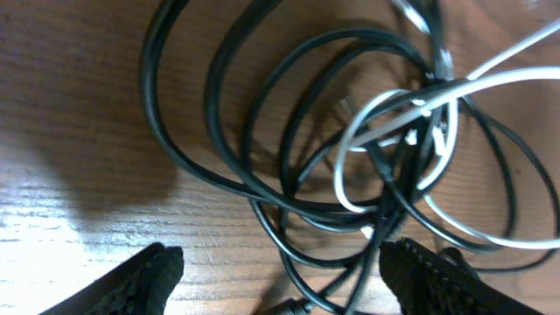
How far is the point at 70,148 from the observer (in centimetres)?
9.7

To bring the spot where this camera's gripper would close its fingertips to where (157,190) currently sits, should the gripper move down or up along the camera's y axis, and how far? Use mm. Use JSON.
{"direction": "up", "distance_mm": 21}

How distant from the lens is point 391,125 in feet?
0.421

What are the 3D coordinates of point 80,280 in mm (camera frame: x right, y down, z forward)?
(-77, 47, 107)

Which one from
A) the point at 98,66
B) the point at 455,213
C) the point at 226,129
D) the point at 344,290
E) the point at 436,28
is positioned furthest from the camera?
the point at 455,213

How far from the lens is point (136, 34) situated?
9.9 centimetres

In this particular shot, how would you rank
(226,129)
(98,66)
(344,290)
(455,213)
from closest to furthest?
1. (98,66)
2. (226,129)
3. (344,290)
4. (455,213)

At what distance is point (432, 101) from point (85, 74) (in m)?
0.137

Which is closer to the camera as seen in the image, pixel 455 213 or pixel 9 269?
pixel 9 269

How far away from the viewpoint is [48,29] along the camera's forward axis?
0.088 meters

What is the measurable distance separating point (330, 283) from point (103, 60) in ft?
0.490

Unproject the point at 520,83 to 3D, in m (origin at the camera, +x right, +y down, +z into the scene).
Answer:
(0.185, -0.058, 0.218)

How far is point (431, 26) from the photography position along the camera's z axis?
0.148 meters

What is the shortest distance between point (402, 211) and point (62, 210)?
145 mm

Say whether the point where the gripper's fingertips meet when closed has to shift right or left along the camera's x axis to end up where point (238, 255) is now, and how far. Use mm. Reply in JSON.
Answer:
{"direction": "left", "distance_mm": 20}

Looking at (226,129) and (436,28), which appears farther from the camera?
(436,28)

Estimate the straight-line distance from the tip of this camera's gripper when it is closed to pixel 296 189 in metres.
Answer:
0.048

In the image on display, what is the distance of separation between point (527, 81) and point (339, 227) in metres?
0.206

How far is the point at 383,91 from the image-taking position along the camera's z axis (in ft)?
0.514

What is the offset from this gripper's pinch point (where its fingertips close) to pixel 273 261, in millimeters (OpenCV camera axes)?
(-4, 20, 52)

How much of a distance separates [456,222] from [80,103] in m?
0.228

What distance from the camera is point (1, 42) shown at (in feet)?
0.274

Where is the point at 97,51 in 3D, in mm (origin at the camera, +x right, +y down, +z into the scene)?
(-62, -36, 94)

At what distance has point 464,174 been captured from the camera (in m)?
0.210

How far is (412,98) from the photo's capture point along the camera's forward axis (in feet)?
0.422

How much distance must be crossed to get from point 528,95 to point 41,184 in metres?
0.315

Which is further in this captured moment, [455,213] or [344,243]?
[455,213]
